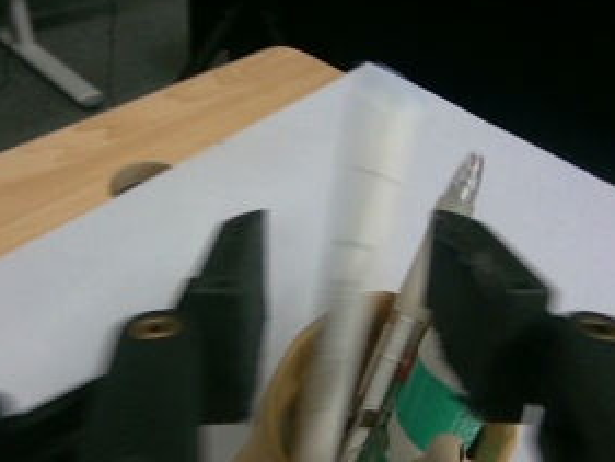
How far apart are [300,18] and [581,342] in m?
1.094

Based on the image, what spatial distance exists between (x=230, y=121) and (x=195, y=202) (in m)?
0.121

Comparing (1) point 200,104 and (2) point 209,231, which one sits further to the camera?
(1) point 200,104

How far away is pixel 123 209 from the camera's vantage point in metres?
0.263

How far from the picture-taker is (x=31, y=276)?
0.222 m

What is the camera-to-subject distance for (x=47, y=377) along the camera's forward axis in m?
0.190

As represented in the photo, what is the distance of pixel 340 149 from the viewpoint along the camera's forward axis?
1.119 ft

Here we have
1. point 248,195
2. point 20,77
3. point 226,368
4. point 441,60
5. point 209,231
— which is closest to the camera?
point 226,368

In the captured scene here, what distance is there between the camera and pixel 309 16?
3.363 ft

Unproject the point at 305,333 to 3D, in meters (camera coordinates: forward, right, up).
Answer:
(0.130, -0.001, -0.028)

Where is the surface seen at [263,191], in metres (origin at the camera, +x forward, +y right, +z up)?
(0.296, -0.027, 0.024)

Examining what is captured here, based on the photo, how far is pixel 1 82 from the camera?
4.479 feet

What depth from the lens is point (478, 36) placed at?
748mm

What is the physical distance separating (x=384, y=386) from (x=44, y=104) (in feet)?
4.845

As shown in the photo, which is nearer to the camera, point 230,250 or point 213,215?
point 230,250

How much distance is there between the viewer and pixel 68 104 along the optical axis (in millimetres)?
1356

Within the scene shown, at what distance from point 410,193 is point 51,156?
239mm

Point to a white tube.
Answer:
(366, 224)
